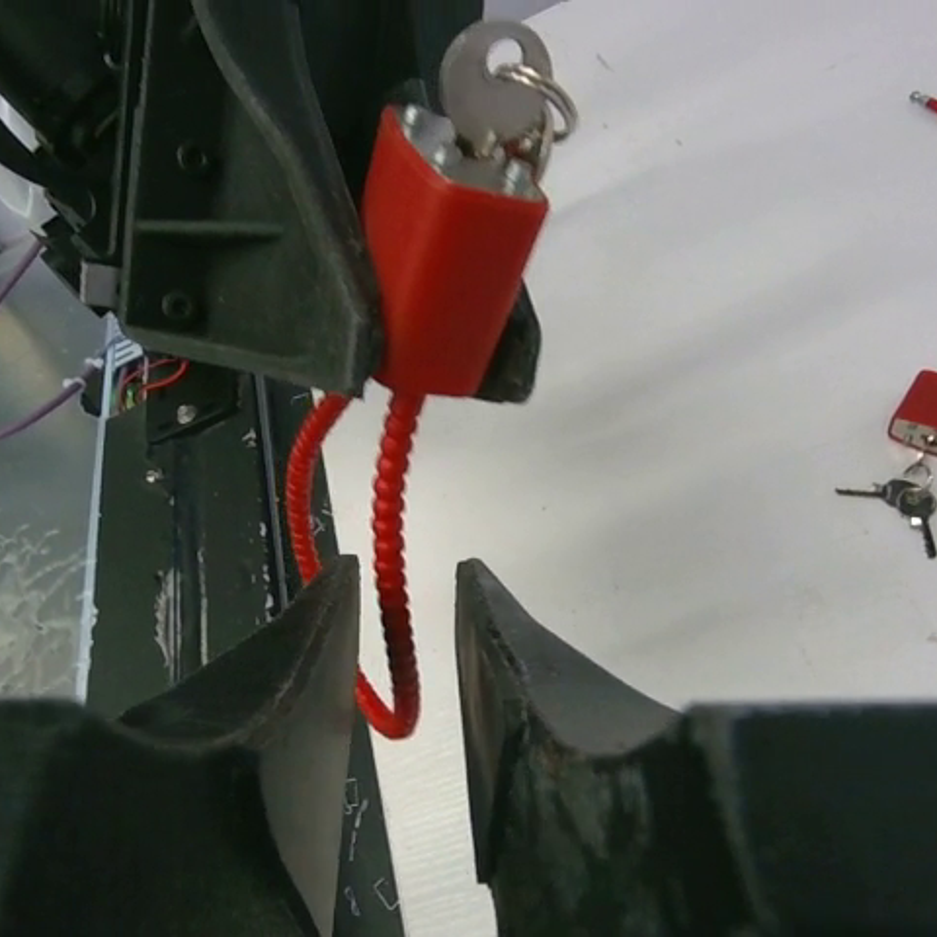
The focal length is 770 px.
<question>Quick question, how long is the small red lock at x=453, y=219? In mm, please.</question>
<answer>32 millimeters</answer>
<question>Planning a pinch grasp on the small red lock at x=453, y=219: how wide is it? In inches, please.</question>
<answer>0.9 inches</answer>
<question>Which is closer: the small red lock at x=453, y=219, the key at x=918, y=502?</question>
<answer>the small red lock</answer>
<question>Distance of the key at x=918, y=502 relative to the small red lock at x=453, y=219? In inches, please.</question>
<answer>12.4 inches</answer>
